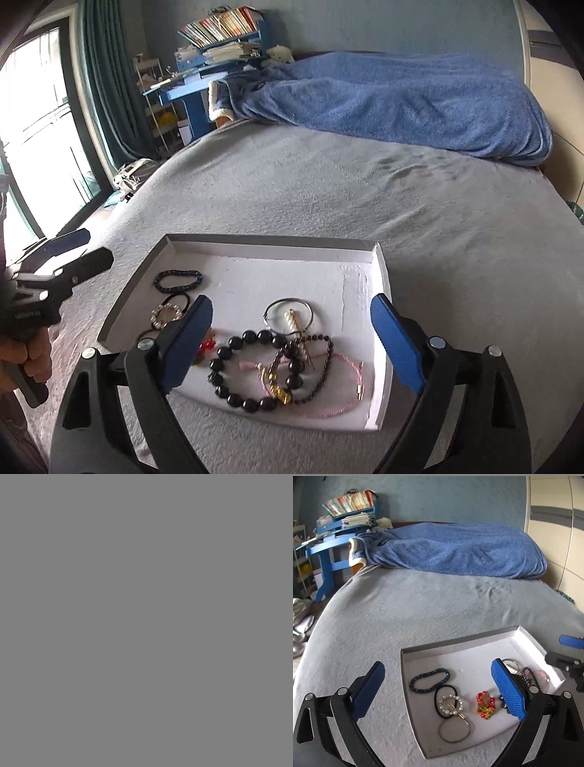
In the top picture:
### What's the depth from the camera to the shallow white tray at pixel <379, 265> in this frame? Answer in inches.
About 8.5 in from the camera.

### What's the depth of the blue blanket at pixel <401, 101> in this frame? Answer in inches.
About 22.6 in from the camera.

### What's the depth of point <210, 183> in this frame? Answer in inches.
About 18.8 in from the camera.

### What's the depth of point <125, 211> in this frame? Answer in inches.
About 17.3 in from the camera.

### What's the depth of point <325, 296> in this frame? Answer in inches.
About 9.1 in from the camera.

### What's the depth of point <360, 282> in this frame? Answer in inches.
About 9.3 in from the camera.

